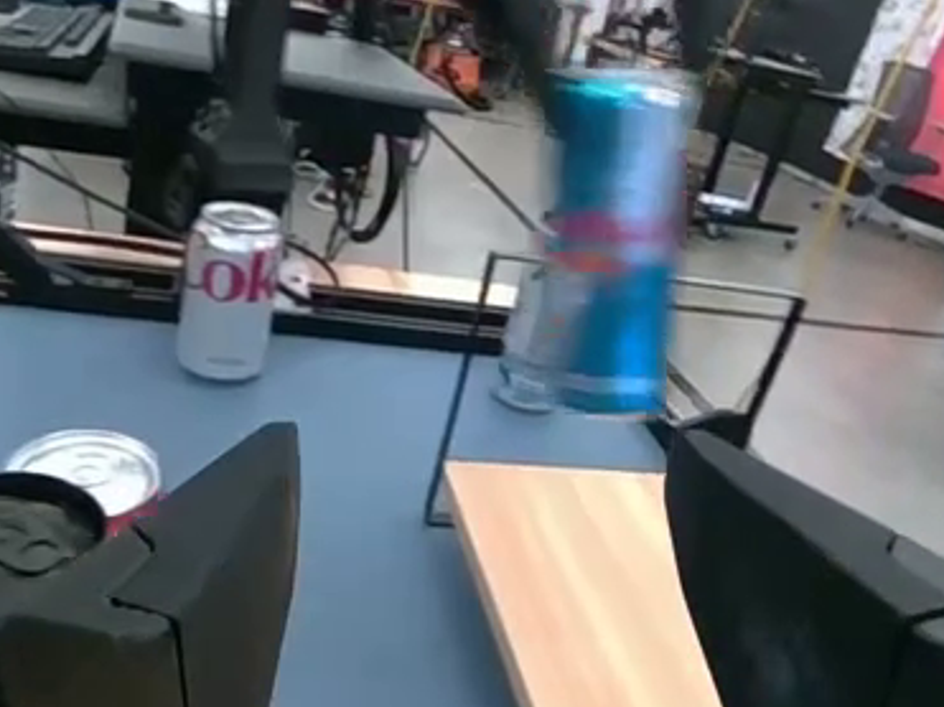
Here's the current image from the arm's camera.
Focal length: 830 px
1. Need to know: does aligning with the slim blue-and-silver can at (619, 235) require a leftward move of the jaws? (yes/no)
no
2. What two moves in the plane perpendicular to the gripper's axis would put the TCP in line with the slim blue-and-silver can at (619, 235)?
It's 69 millimeters right and 23 millimeters down in the gripper's frame.
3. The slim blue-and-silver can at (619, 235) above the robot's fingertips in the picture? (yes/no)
Yes.
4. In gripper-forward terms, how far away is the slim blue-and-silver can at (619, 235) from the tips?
Looks like 217 millimeters.
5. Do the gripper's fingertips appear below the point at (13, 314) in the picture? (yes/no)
Yes.
